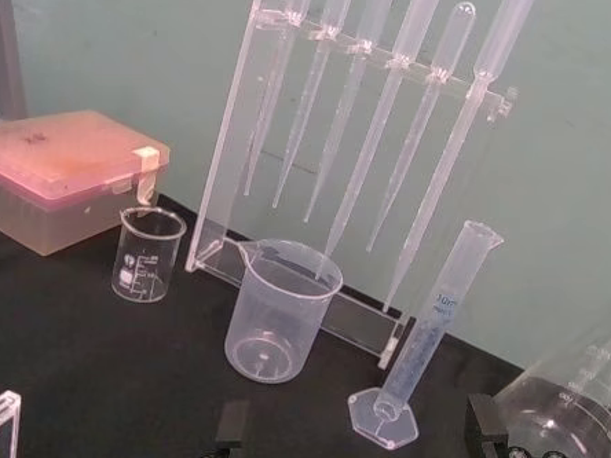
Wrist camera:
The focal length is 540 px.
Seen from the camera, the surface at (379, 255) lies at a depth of 66 centimeters.
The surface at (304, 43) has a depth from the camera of 64 centimeters.
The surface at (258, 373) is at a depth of 31 centimeters.
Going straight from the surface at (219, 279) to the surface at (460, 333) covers 40 centimeters.
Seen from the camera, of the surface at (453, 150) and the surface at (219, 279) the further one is the surface at (219, 279).
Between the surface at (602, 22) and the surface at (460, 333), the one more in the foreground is the surface at (602, 22).
